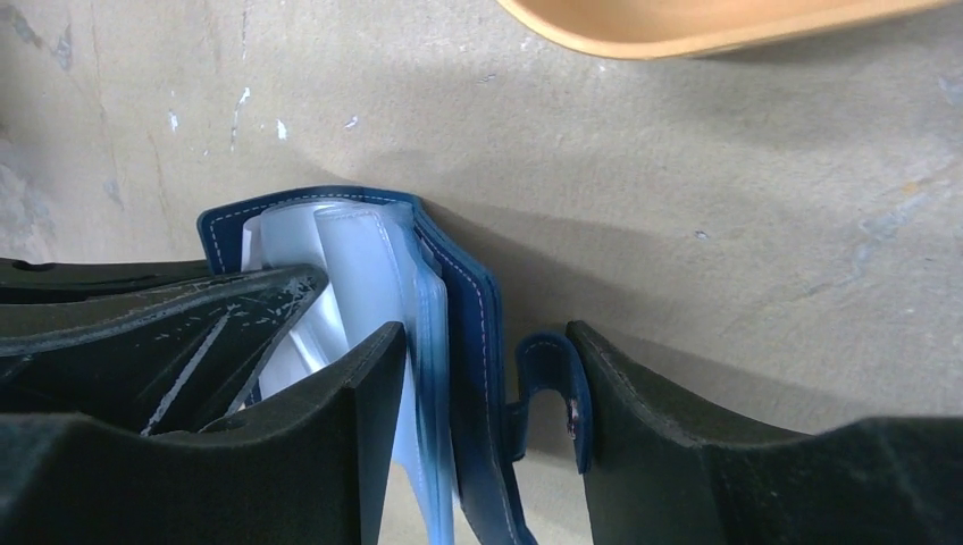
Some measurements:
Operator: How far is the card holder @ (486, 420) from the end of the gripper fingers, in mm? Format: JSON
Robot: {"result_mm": 30}
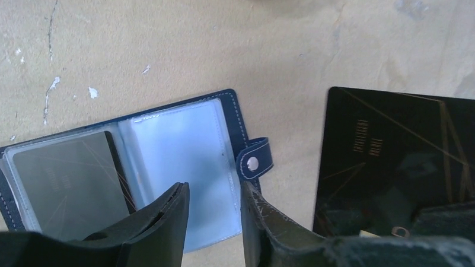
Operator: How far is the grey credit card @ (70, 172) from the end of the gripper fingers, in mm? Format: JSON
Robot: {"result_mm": 87}
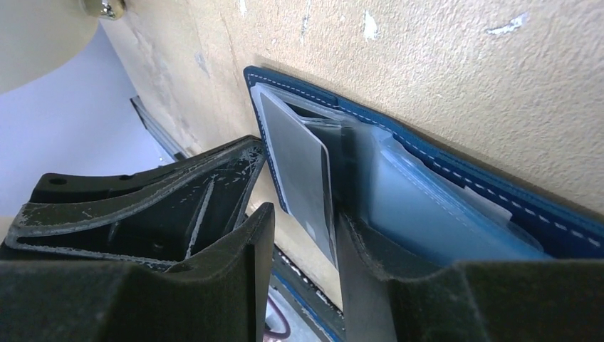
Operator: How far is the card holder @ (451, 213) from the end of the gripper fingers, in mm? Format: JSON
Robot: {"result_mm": 75}
